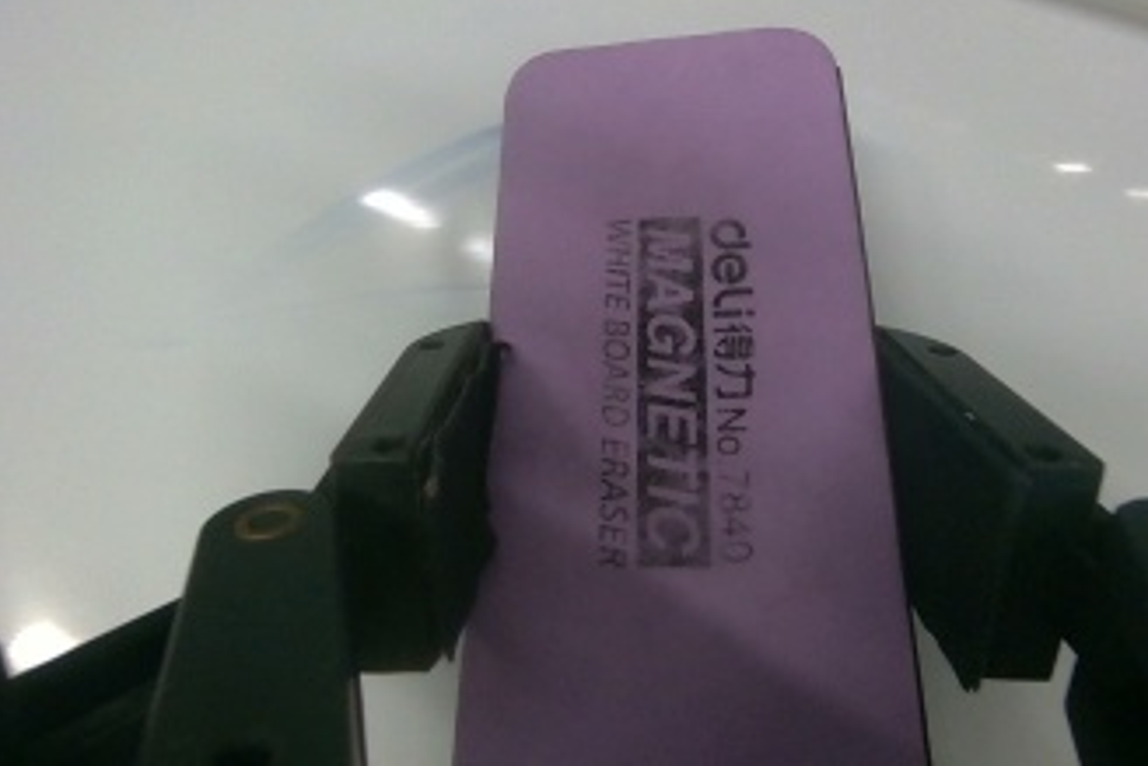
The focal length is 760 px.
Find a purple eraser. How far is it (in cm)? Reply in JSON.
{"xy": [691, 624], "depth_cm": 7.7}
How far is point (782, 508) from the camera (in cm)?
7.9
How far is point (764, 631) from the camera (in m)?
0.08
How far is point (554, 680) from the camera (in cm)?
7.7
